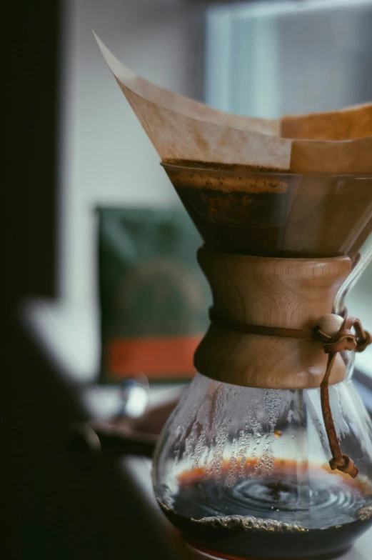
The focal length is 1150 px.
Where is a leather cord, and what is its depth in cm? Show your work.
Location: (332, 351)
Opposite edges: (212, 307), (358, 471)
Size in the image = sqrt((358 - 212)^2 + (471 - 307)^2) = 220 px
True size: about 12.0 cm
Depth = focal length * true size / size in the image = 1150 * 12.0 / 220 = 62.7 cm
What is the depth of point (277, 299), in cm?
63.8
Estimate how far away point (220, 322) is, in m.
0.659
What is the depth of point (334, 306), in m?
0.653
